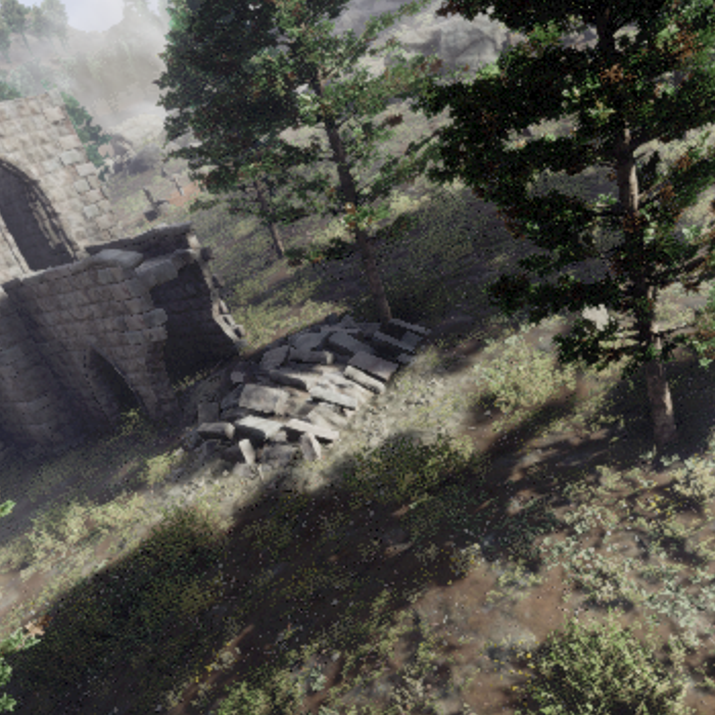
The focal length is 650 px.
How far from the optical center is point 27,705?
38.2ft

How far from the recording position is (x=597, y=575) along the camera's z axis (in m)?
8.94

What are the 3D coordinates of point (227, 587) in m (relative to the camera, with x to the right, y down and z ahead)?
(-2.42, 4.33, 11.82)

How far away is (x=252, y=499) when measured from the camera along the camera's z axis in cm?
1418

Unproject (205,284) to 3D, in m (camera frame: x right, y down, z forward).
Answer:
(-4.57, -2.04, 20.48)

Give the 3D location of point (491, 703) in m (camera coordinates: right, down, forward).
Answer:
(1.69, 4.38, 7.66)

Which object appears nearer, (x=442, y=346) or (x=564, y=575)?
(x=564, y=575)

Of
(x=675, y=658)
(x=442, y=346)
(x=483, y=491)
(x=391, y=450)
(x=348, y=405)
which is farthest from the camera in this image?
(x=442, y=346)

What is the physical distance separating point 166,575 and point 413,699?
6.75m

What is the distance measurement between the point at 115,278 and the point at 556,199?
1158 centimetres

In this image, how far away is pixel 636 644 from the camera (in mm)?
7890

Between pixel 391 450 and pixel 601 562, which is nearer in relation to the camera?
pixel 601 562

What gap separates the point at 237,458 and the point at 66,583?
4758 mm

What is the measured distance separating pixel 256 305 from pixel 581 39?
118ft

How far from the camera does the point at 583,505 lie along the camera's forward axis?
9.95 meters

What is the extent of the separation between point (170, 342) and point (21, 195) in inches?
325

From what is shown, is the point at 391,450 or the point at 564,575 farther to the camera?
the point at 391,450

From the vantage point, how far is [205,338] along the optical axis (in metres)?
21.6

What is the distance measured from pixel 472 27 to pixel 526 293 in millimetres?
39814

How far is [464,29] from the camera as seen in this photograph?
44777 mm

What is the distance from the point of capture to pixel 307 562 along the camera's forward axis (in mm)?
11467

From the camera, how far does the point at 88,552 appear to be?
15.2m

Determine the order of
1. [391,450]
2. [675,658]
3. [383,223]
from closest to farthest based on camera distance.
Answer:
[675,658]
[391,450]
[383,223]
